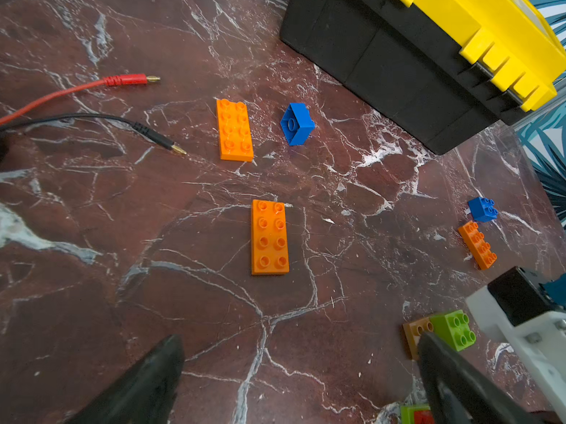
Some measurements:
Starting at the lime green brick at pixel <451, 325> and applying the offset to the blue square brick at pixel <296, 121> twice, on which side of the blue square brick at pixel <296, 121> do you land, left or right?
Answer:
left
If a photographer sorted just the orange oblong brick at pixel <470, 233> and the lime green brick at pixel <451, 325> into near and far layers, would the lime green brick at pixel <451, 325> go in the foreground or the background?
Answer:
the foreground
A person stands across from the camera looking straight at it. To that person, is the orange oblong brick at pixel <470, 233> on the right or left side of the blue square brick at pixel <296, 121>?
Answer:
left
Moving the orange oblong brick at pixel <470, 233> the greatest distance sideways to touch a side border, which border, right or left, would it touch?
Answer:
left
